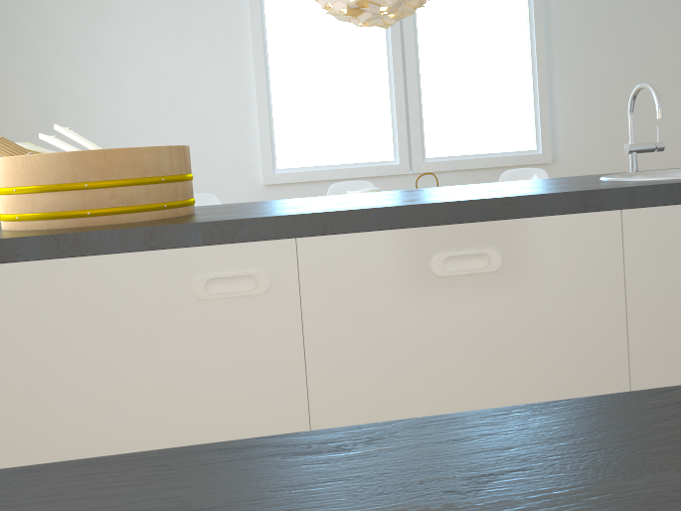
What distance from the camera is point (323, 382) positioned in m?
1.54

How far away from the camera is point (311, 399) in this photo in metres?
1.54

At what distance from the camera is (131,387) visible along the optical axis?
1.49 meters

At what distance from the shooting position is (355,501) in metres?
0.24

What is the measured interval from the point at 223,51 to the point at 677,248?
163 inches

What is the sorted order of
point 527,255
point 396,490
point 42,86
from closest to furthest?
point 396,490 < point 527,255 < point 42,86

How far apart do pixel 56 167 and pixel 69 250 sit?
0.20m

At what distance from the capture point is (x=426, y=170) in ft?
18.3

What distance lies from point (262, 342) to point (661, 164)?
4.99 meters

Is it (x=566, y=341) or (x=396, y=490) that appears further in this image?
(x=566, y=341)

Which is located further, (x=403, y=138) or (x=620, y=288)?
(x=403, y=138)

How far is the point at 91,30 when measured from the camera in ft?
17.1

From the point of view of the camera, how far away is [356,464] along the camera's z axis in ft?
0.89

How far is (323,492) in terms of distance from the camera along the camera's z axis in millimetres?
251

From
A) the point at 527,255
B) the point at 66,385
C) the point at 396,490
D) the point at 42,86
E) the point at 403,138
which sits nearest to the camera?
the point at 396,490

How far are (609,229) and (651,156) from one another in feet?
15.1

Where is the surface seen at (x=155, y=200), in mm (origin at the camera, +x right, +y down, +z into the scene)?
(-346, -103, 1643)

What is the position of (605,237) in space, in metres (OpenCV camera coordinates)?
(0.48, -0.03, 1.60)

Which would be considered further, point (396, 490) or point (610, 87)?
point (610, 87)

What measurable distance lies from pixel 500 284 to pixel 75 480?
135 cm

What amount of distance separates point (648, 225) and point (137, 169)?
95 cm

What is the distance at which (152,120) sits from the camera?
532 centimetres

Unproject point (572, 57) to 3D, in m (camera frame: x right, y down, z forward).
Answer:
(1.52, -1.30, 5.71)
